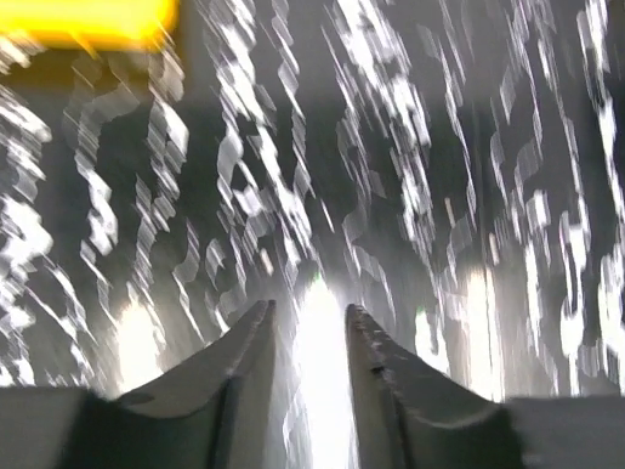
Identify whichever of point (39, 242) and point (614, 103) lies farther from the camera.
As for point (39, 242) and point (614, 103), the farther away is point (614, 103).
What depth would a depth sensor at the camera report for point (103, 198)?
Point (103, 198) has a depth from the camera of 13.8 in.
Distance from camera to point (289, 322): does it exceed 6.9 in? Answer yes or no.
yes
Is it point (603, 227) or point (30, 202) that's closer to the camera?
Between point (603, 227) and point (30, 202), the one closer to the camera is point (30, 202).
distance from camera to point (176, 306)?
Seen from the camera, point (176, 306) lies at a depth of 13.8 in.
